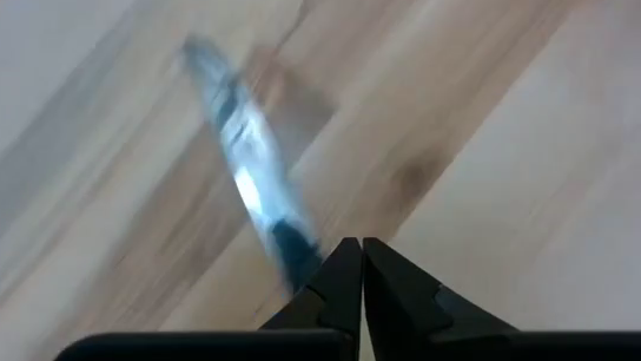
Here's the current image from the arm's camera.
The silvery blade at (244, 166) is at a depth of 14.3 centimeters.
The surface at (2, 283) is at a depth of 13.9 centimeters.
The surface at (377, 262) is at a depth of 8.7 centimeters.
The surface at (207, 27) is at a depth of 14.9 centimeters.
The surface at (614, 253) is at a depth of 13.6 centimeters.
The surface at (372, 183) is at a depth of 14.1 centimeters.
